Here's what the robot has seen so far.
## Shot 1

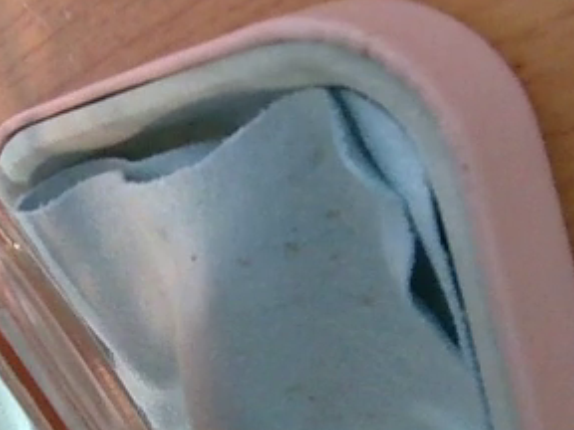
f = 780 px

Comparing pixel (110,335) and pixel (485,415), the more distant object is pixel (110,335).
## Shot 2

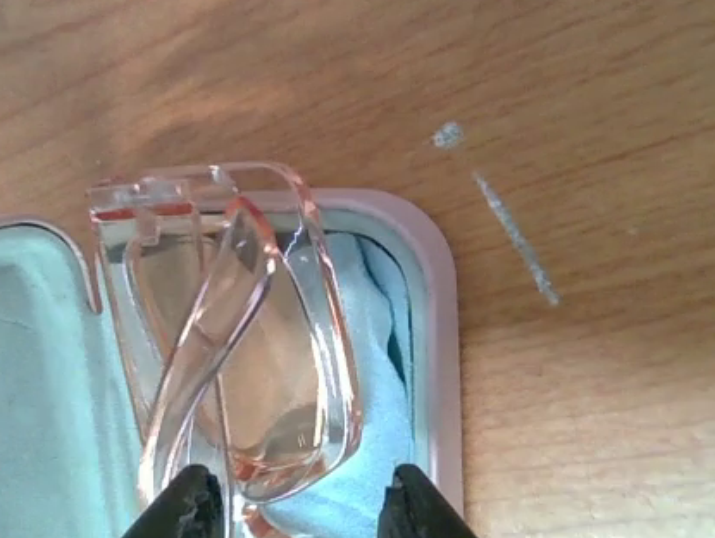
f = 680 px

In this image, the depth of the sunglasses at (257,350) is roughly 11.9 centimeters.
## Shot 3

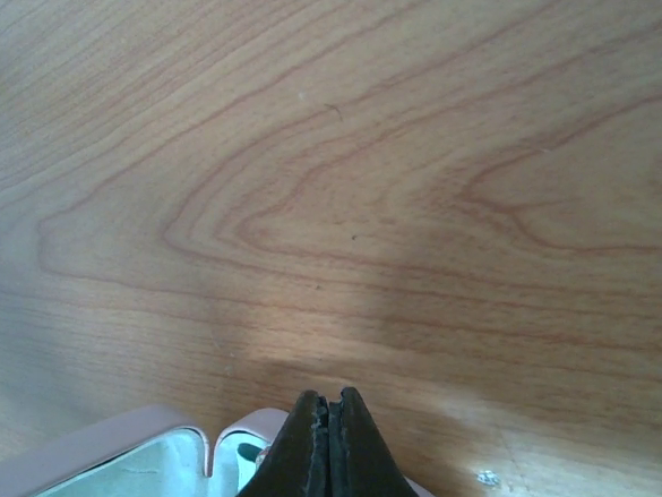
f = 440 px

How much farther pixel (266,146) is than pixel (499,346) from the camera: 2.7 centimeters.
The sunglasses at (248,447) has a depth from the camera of 12.2 centimeters.
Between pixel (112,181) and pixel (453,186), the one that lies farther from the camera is pixel (112,181).
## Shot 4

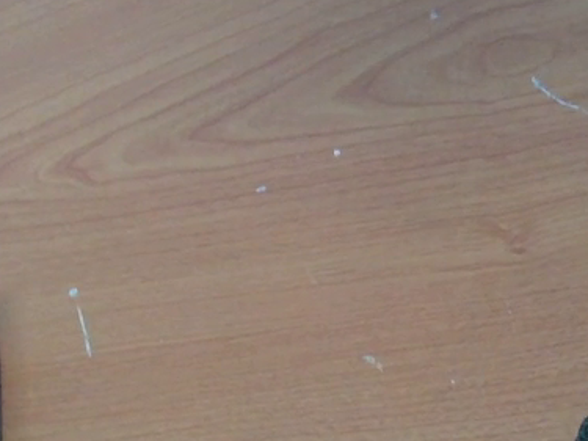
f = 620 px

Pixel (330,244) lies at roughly 25.1 centimeters from the camera.
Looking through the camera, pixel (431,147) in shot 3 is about 9.5 centimeters away.
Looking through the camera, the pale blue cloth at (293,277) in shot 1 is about 8.1 centimeters away.
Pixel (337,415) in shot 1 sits 8.4 centimeters from the camera.
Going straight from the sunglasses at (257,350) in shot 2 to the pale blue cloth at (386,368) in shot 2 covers 2.3 centimeters.
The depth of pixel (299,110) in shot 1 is 7.3 centimeters.
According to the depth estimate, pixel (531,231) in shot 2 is 10.7 centimeters from the camera.
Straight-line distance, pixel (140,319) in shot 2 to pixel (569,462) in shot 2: 7.9 centimeters.
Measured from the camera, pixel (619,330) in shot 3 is 8.0 centimeters away.
